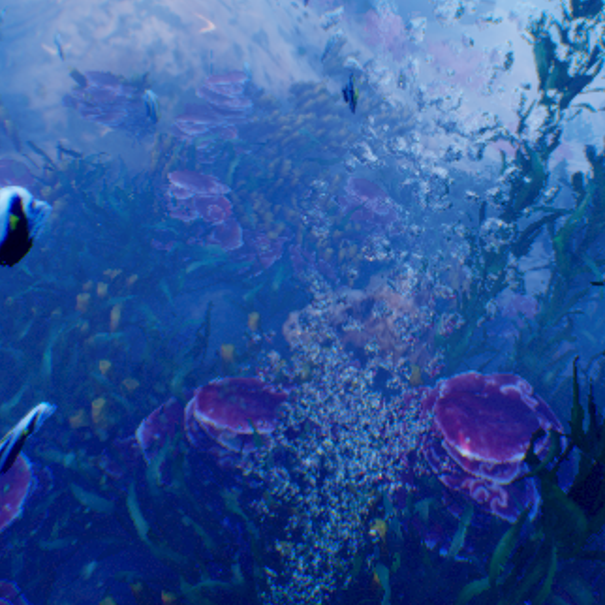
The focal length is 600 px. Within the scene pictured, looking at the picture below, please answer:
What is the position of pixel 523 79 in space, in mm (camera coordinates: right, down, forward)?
(7500, -7559, 18620)

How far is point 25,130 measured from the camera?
34.6 ft

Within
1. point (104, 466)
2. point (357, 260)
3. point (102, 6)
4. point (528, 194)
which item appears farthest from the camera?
point (102, 6)

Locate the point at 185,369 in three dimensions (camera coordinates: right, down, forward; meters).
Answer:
(-1.18, 0.63, 6.88)

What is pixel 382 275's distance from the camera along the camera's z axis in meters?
9.02

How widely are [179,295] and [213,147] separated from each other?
290 centimetres

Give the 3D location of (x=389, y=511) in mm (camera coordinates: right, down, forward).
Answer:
(769, 1672, 5309)

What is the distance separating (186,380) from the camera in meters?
7.08

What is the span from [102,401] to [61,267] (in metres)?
2.70

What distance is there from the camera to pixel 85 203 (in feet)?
28.9

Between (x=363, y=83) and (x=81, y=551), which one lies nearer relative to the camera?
(x=81, y=551)

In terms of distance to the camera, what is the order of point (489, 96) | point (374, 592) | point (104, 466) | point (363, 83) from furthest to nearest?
point (489, 96) → point (363, 83) → point (104, 466) → point (374, 592)

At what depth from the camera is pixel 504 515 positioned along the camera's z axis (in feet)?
17.2

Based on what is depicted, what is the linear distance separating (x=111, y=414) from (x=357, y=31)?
12.7 metres

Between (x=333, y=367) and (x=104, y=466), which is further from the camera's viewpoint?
(x=333, y=367)

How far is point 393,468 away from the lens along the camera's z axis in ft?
19.1

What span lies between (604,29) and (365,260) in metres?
5.79

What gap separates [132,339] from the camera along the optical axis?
8.36 meters

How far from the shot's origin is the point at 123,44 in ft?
35.3

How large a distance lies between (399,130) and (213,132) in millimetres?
4725

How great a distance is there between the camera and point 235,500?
18.8 ft

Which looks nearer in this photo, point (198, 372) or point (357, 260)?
point (198, 372)

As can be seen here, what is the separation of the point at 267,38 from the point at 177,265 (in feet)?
18.0
